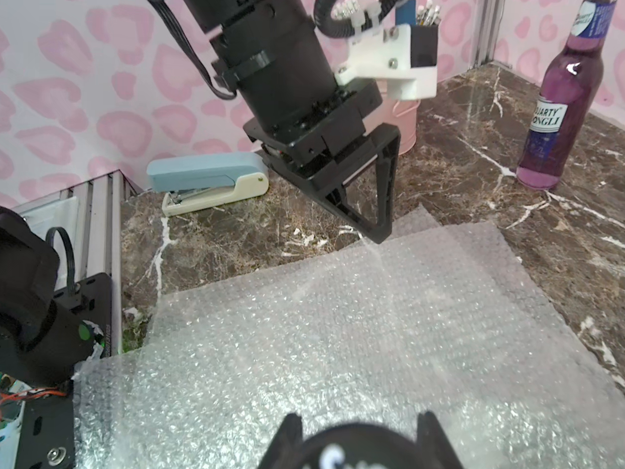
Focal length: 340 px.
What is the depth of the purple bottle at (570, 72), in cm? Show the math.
Physical size ≈ 5.1 cm
Edges: (550, 64), (599, 85)
Apparent size = √((599 - 550)² + (85 - 64)²) = 53 px
Depth = focal length · physical size / apparent size = 340 · 5.1 / 53 = 32.7 cm
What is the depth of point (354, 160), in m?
0.196
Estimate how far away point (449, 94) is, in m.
0.602
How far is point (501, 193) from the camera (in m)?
0.434
